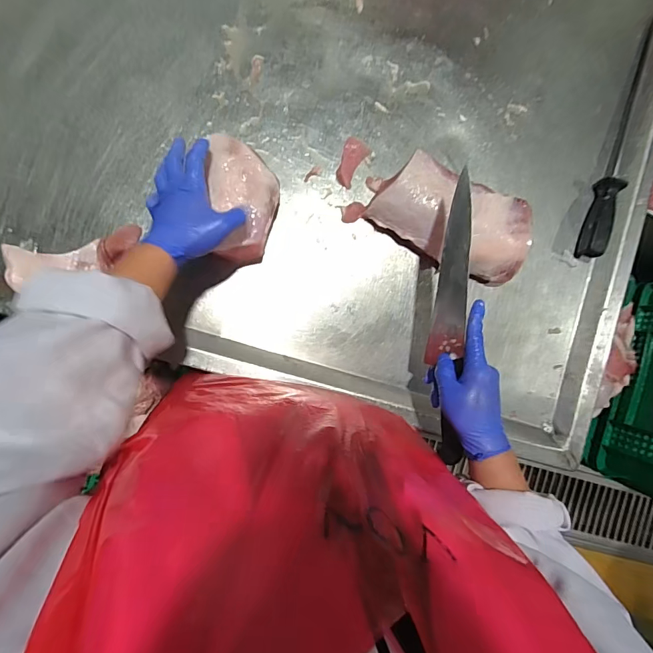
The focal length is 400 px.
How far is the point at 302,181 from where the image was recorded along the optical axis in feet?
1.932

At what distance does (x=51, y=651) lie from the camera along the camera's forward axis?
0.495 ft

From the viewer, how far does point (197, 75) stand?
0.579m

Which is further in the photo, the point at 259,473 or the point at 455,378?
the point at 455,378

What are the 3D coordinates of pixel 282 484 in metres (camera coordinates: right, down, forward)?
(-0.029, 0.106, 0.267)

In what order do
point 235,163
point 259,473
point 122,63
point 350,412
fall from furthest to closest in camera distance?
point 122,63
point 235,163
point 350,412
point 259,473

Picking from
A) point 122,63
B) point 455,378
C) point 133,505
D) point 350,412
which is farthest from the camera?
point 122,63

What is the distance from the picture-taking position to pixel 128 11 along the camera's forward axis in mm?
575

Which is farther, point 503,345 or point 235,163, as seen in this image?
point 503,345

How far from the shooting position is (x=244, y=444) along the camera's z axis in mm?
304

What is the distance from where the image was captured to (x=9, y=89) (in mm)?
561

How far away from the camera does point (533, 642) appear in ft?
0.684

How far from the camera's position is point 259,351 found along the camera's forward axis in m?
0.581

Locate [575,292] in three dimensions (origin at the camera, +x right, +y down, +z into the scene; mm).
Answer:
(391, -54, 625)

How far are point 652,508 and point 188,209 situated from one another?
181.3 cm

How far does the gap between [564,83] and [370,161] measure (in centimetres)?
33.6

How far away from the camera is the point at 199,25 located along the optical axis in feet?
1.899

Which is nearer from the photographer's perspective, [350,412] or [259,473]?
[259,473]

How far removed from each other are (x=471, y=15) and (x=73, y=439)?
0.767m

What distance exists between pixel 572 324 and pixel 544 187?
0.718 ft

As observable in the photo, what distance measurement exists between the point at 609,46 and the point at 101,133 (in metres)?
0.789

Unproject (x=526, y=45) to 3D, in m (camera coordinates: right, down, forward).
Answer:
(0.313, -0.439, 0.622)

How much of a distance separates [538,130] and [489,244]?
8.85 inches
